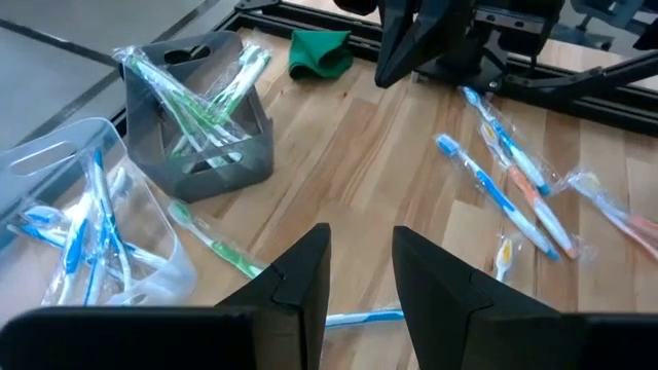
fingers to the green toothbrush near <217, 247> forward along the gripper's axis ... 7.7 in
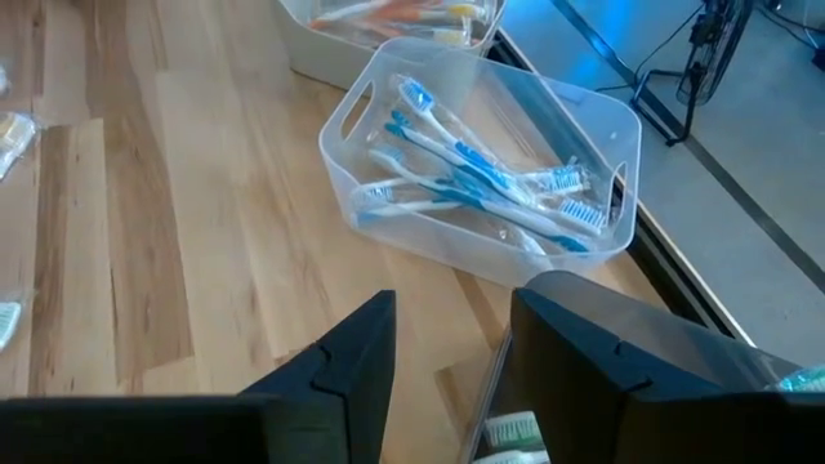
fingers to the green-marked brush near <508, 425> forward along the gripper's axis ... 3.3 in
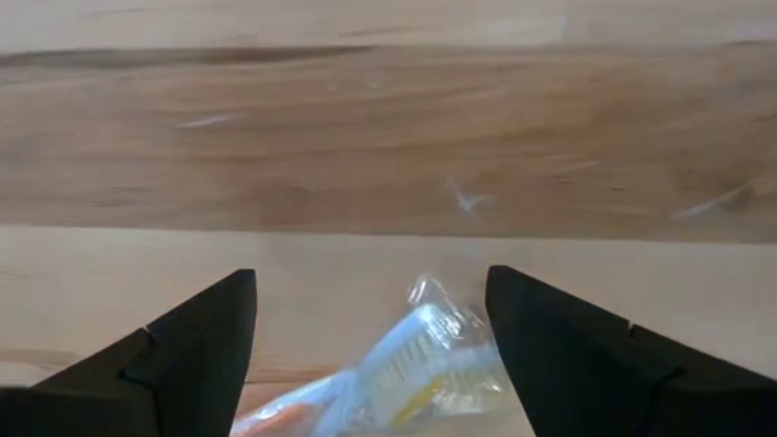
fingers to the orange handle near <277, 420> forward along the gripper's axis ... 0.8 in
